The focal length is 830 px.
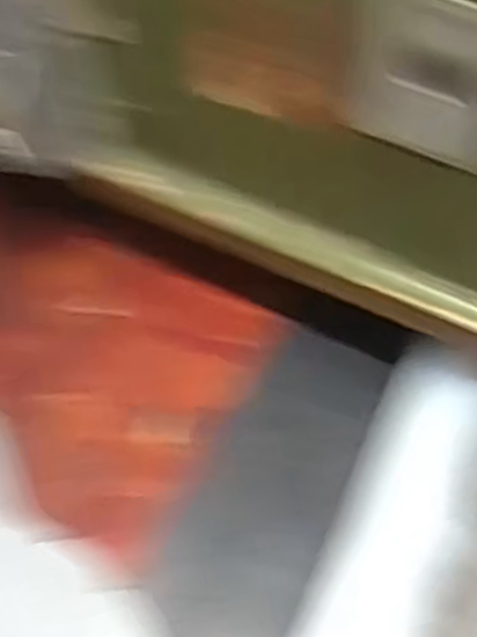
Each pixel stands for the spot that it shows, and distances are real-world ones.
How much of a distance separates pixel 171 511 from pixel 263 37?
0.896 feet

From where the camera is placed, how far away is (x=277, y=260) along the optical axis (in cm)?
51.7

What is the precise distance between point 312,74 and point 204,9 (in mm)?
66

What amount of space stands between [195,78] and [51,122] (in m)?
0.100

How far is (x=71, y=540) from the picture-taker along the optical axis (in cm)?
47.3

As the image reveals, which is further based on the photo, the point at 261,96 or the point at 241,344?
the point at 241,344

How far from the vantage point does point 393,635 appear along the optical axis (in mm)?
439

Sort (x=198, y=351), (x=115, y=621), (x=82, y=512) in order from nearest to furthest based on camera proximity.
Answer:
(x=115, y=621) → (x=82, y=512) → (x=198, y=351)

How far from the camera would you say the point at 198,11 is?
43.6 cm

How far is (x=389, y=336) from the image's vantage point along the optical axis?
1.812 ft

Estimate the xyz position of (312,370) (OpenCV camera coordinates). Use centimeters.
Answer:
(5.0, 3.5, 56.4)

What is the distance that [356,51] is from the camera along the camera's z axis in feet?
1.282

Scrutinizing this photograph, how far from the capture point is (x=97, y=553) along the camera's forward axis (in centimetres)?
46.8

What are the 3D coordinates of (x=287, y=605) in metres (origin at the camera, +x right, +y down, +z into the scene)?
(0.027, 0.160, 0.457)

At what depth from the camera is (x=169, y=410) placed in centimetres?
55.4

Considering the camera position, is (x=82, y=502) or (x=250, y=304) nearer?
(x=82, y=502)

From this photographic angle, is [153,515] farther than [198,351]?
No

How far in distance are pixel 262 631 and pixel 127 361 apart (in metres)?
0.207

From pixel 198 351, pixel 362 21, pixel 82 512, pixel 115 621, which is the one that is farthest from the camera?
pixel 198 351

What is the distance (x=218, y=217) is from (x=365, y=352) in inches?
5.44

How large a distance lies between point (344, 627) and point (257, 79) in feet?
0.982

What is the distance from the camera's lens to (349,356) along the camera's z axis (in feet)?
1.846

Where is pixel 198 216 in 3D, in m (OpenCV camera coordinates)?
(-0.024, -0.063, 0.518)
